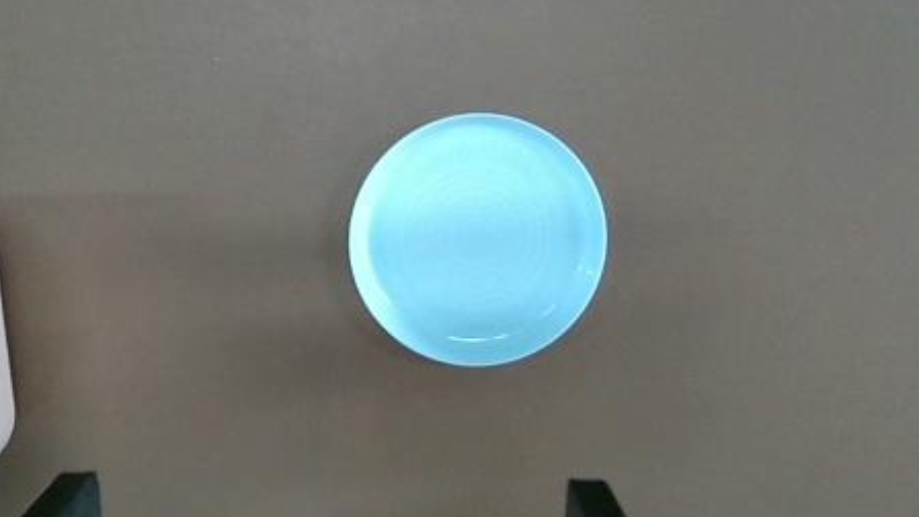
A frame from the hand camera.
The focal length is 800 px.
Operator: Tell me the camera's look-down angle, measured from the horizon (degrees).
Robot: 77
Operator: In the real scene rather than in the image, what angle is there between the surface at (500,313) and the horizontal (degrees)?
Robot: 5
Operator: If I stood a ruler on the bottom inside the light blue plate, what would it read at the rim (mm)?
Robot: 12
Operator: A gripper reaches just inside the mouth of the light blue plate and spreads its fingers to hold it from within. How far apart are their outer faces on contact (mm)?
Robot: 168
